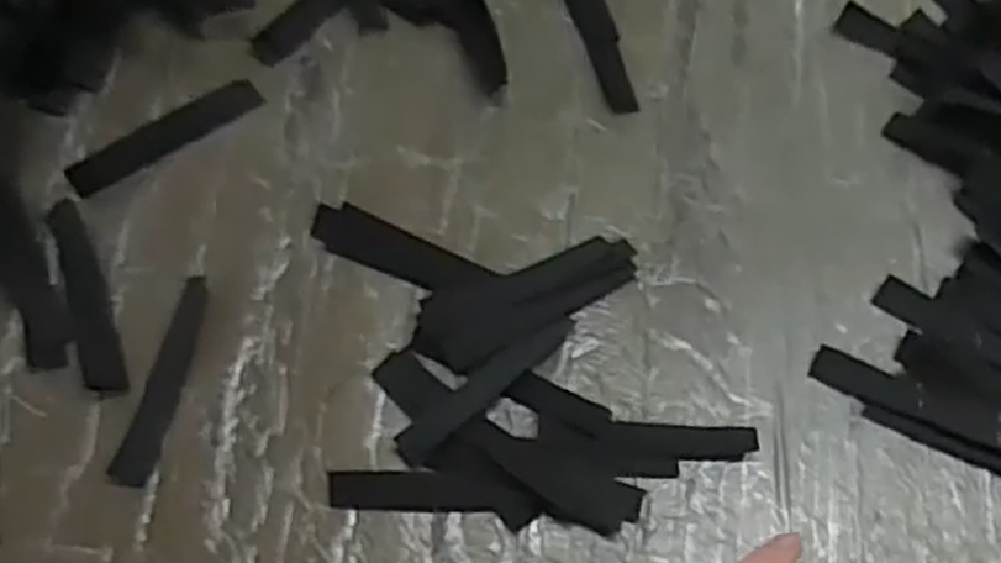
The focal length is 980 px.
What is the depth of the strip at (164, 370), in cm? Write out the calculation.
Edges: (204, 277), (117, 485)
Actual span ≈ 9.3 cm
Apparent span = √((204 − 117)² + (485 − 277)²) = 225 px
Distance = focal length × actual span ÷ apparent span = 980 × 9.3 ÷ 225 = 40.5 cm
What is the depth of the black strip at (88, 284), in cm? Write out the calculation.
Edges: (65, 198), (109, 393)
Actual span ≈ 8.5 cm
Apparent span = √((109 − 65)² + (393 − 198)²) = 200 px
Distance = focal length × actual span ÷ apparent span = 980 × 8.5 ÷ 200 = 41.6 cm
